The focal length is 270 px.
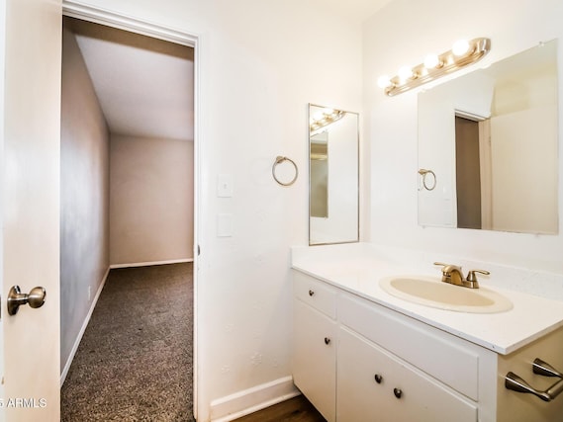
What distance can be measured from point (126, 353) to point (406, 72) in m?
2.84

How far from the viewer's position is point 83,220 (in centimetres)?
273

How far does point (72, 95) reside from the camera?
2.13 metres

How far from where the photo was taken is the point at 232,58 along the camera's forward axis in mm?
1509

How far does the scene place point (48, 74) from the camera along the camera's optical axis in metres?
1.07

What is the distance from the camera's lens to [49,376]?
41.5 inches

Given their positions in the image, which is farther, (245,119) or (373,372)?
(245,119)

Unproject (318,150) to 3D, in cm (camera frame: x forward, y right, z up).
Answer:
(174, 24, 39)

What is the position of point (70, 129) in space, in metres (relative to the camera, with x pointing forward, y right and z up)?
(2.16, -1.63, 0.63)

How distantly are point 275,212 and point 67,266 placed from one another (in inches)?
62.3

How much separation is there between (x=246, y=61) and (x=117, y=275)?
4344 mm

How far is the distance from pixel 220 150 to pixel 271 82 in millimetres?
535

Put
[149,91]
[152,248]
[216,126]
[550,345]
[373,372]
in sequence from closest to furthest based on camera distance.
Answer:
1. [550,345]
2. [373,372]
3. [216,126]
4. [149,91]
5. [152,248]

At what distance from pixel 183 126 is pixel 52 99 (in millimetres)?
3488

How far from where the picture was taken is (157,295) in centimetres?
354

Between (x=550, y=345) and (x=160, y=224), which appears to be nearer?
(x=550, y=345)

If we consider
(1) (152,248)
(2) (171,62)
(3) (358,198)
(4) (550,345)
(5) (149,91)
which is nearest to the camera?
(4) (550,345)

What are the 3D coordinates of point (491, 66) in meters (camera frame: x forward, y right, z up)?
(1.22, 0.99, 0.68)

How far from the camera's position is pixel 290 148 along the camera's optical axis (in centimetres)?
167

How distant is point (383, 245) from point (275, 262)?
0.74m

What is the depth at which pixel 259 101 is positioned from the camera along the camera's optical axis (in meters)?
1.58

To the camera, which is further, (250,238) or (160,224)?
(160,224)

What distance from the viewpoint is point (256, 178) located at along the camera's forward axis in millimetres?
1579
